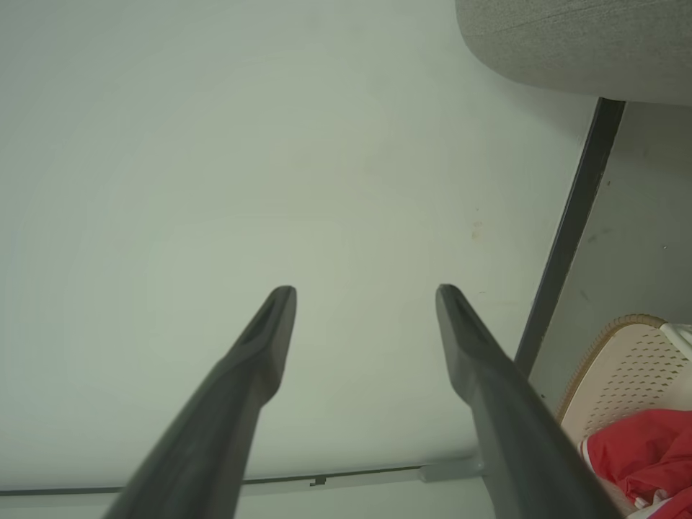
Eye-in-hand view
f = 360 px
camera-to-basket at [631, 367] distance: 0.397 meters
closer: the spot at pixel [169, 228] or the spot at pixel [312, 440]: the spot at pixel [169, 228]
farther from viewpoint the spot at pixel [603, 266] vs the spot at pixel [235, 68]: the spot at pixel [603, 266]
